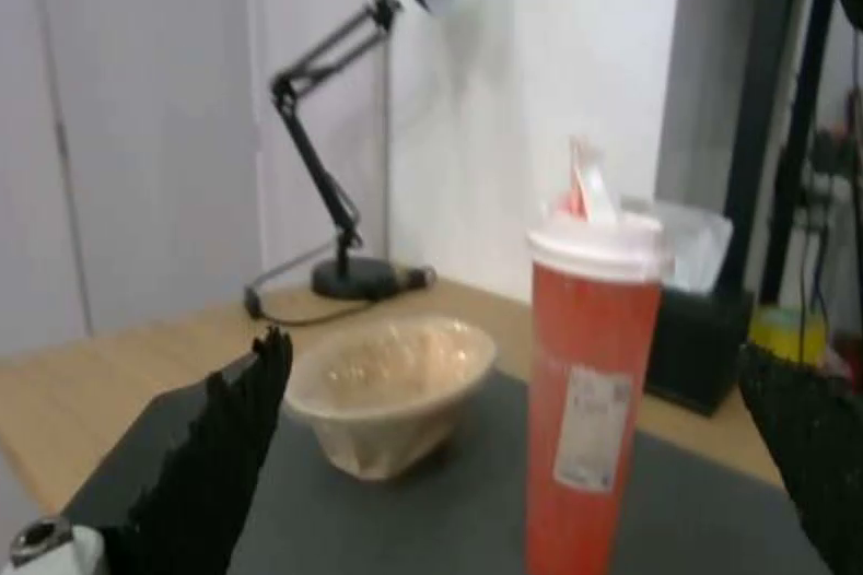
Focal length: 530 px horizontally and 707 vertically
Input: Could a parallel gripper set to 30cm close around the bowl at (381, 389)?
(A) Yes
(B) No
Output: (A) Yes
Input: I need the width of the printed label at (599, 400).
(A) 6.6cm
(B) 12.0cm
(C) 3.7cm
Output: (C) 3.7cm
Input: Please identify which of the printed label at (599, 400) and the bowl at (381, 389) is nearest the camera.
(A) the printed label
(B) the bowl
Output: (A) the printed label
